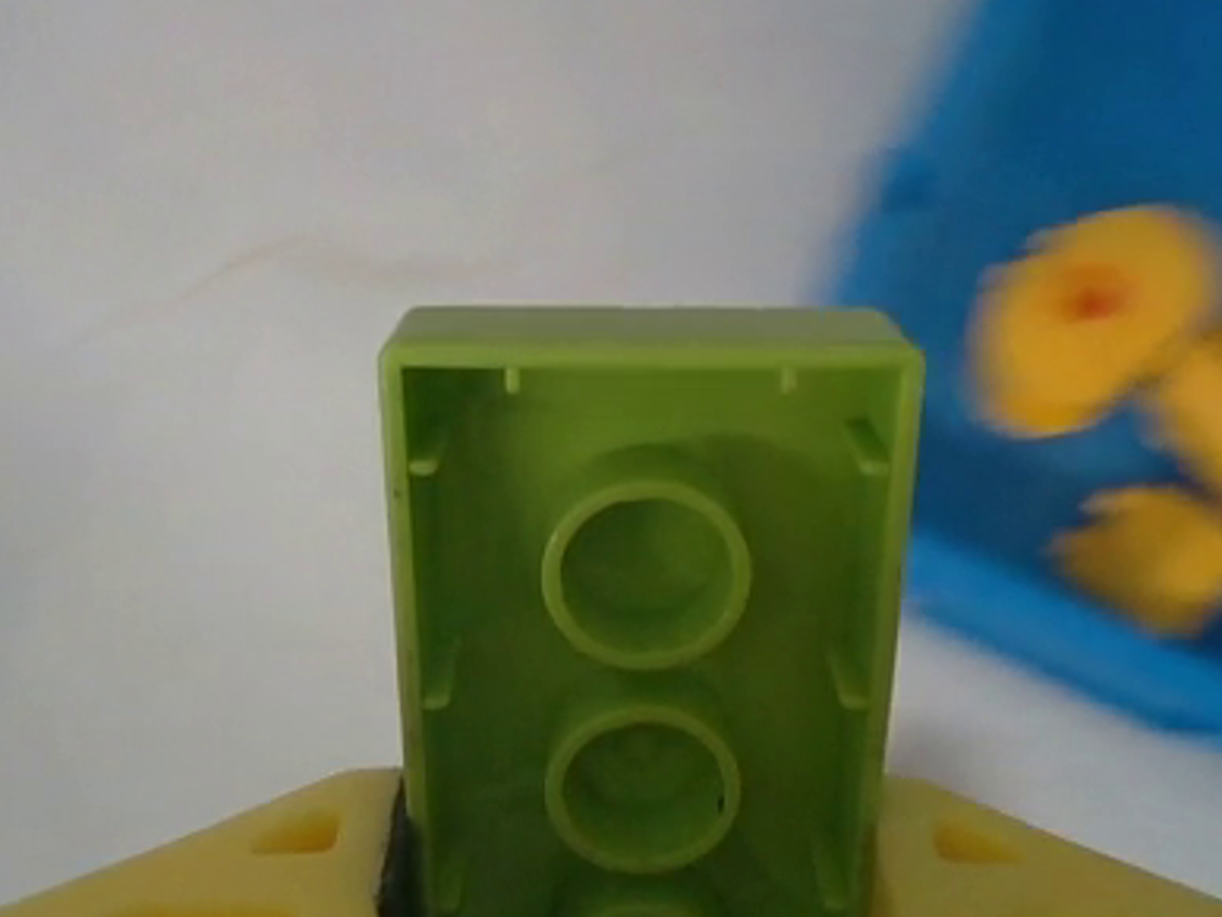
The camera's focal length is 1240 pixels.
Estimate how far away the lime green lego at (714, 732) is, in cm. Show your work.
Actual size: about 3.2 cm
Opposite edges: (407, 732), (883, 732)
Size in the image = 883 - 407 = 476 px
Distance = focal length * actual size / size in the image = 1240 * 3.2 / 476 = 8.3 cm
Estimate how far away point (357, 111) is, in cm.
40.3
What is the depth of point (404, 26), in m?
0.41
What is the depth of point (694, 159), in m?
0.38
